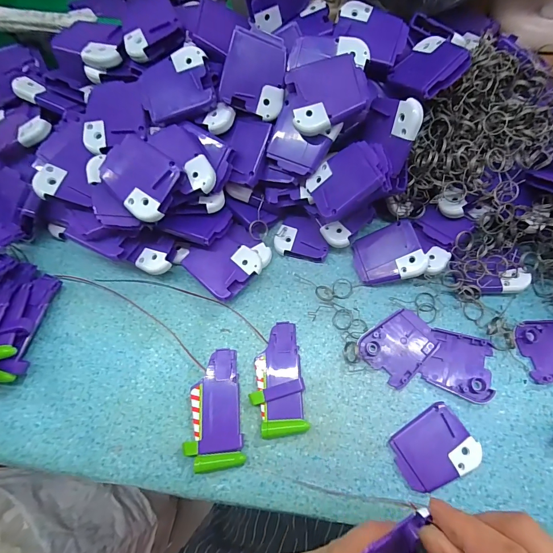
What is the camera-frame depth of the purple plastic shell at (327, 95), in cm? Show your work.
Edge pixels: (289, 104), (367, 83)
Actual span across the line of sight: about 6.4 cm
Span in the image = sqrt((367 - 289)^2 + (104 - 83)^2) = 81 px
Focal length: about 340 px
Depth = focal length * actual span / span in the image = 340 * 6.4 / 81 = 26.9 cm
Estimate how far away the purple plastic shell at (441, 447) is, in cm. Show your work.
Edge pixels: (402, 476), (465, 428)
Actual span across the line of sight: about 6.3 cm
Span in the image = sqrt((465 - 402)^2 + (476 - 428)^2) = 79 px
Depth = focal length * actual span / span in the image = 340 * 6.3 / 79 = 27.1 cm
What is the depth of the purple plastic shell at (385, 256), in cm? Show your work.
Edge pixels: (355, 270), (420, 243)
Actual span across the line of sight: about 6.4 cm
Span in the image = sqrt((420 - 355)^2 + (270 - 243)^2) = 70 px
Depth = focal length * actual span / span in the image = 340 * 6.4 / 70 = 31.1 cm
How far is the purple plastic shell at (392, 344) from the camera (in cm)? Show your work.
Edge pixels: (420, 318), (373, 368)
Actual span across the line of sight: about 6.0 cm
Span in the image = sqrt((420 - 373)^2 + (368 - 318)^2) = 69 px
Depth = focal length * actual span / span in the image = 340 * 6.0 / 69 = 29.6 cm
